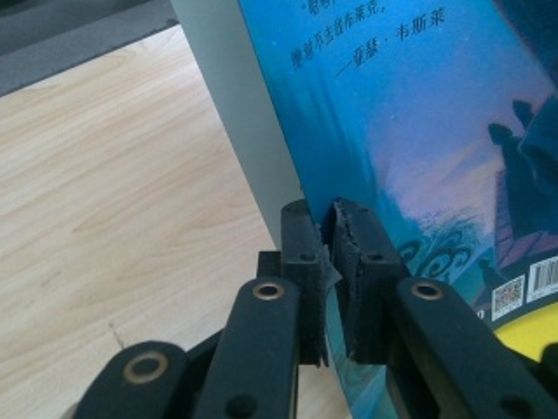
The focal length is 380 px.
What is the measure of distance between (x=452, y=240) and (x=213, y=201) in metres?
0.186

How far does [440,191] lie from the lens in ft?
0.466

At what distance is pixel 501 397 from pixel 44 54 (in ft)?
5.384

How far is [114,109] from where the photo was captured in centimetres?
35.1

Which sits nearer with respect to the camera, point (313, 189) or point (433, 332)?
point (433, 332)

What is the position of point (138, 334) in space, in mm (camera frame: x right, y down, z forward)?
(-89, 79, 239)

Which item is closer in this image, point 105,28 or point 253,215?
point 253,215

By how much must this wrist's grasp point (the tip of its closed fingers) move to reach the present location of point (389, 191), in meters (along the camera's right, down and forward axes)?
(0.025, -0.014, 0.012)

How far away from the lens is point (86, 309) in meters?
0.248

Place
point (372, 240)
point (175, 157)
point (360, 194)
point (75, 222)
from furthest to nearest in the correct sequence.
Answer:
point (175, 157) → point (75, 222) → point (360, 194) → point (372, 240)

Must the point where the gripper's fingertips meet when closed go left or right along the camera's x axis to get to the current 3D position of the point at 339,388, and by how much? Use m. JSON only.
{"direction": "right", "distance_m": 0.024}

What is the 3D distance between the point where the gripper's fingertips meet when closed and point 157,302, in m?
0.174

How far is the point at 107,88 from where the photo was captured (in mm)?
367

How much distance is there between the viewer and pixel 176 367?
5.7cm

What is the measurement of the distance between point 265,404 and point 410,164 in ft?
0.323

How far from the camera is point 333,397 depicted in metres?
0.221

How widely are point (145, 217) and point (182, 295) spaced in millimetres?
71

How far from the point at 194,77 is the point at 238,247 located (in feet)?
0.641

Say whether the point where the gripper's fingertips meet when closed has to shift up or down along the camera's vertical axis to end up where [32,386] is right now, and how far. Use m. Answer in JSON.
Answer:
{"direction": "down", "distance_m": 0.096}

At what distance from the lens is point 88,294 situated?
0.254 metres

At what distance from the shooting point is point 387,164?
119mm

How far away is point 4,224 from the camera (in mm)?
282

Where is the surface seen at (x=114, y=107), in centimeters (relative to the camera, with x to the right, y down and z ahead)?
(-15.3, -9.5, 35.2)

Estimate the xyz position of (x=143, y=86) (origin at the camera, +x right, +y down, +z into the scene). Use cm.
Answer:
(-13.1, -12.0, 36.9)

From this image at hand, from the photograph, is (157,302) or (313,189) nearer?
(313,189)

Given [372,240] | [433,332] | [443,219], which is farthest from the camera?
[443,219]

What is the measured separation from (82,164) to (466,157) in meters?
0.290
